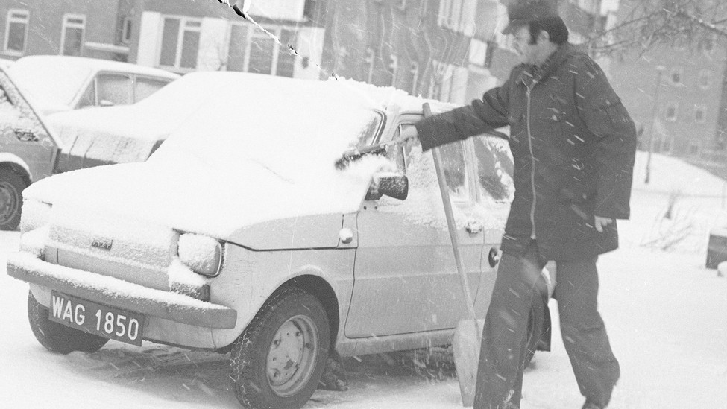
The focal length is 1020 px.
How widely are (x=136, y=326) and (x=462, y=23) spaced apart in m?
1.94

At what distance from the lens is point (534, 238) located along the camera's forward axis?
475cm

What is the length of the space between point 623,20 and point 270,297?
5053mm

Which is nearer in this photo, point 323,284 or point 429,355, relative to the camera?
point 323,284

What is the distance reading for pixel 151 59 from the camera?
12.4m

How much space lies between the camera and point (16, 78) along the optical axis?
9451 millimetres

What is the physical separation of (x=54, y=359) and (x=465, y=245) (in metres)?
2.30

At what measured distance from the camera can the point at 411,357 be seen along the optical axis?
6650 mm

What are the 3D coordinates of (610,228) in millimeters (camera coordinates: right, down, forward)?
(1136, 110, 4700)

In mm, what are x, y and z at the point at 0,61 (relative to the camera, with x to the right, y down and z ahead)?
(-3352, -1322, 9364)

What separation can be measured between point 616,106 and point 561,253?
715 millimetres

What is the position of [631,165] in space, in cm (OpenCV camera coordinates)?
(119, -17, 455)

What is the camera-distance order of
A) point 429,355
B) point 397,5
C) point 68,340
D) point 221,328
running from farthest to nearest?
point 429,355 > point 68,340 > point 221,328 > point 397,5

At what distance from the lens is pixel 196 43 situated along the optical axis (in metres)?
6.05

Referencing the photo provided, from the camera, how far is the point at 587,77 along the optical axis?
4591 mm

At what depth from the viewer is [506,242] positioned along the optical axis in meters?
4.86

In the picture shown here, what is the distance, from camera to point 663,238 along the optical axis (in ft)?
56.8

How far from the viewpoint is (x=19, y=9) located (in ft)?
45.2

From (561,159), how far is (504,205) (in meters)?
1.64

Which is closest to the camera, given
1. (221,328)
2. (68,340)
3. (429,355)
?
(221,328)

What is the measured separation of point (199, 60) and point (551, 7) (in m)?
3.23

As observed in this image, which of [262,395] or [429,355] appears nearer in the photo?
[262,395]
